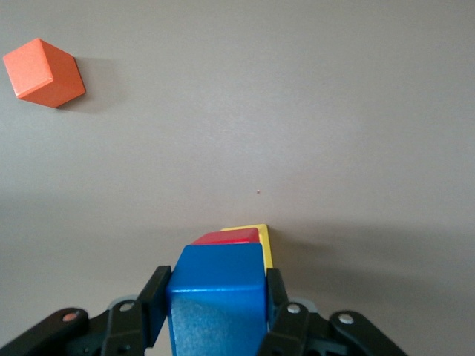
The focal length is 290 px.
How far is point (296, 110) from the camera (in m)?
0.298
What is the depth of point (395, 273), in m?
0.282
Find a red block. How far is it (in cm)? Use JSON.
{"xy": [227, 238], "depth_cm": 22.1}
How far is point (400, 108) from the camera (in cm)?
27.8
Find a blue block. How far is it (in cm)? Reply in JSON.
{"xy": [218, 296], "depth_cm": 13.5}
